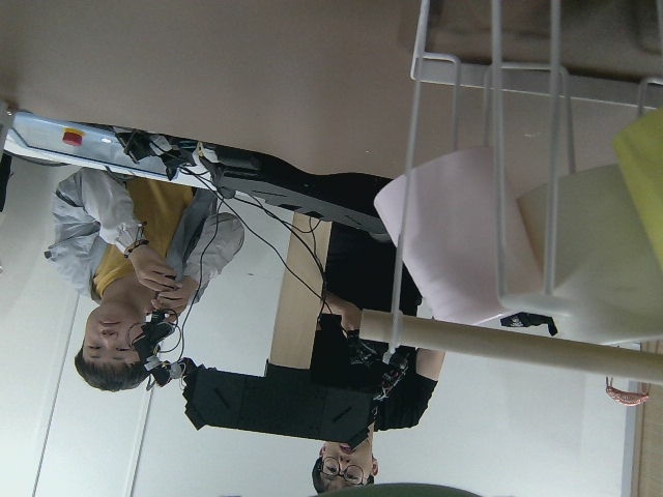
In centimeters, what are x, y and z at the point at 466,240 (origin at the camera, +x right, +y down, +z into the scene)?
(6.5, -0.5, 23.3)

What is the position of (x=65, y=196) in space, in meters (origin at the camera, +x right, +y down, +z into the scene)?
(-0.706, -0.147, 1.276)

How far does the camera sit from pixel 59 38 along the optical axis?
13.64 inches

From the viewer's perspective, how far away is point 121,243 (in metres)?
1.28

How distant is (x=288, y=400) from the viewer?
1.11 metres

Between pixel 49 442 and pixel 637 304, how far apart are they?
104.09 inches

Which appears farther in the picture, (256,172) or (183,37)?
(256,172)

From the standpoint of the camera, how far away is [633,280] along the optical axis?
0.736 feet

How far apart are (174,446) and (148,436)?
13.4 cm

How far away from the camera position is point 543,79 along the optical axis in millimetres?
291

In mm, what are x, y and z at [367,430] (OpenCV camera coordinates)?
(83, 425, 1144)

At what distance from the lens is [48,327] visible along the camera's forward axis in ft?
7.51

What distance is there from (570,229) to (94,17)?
0.32 meters

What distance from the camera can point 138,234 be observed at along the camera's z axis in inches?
51.29

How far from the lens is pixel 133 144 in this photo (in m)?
0.76

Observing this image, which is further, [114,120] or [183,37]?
[114,120]

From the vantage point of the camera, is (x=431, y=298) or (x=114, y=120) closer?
(x=431, y=298)

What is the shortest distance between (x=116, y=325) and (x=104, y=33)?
1055mm

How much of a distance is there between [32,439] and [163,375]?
1.63m

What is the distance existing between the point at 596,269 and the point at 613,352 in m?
0.04

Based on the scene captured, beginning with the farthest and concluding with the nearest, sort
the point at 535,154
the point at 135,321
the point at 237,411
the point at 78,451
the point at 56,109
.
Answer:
the point at 78,451 > the point at 135,321 > the point at 237,411 > the point at 56,109 > the point at 535,154

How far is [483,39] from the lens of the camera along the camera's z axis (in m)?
0.27

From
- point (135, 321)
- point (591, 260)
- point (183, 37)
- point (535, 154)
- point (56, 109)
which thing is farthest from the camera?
point (135, 321)
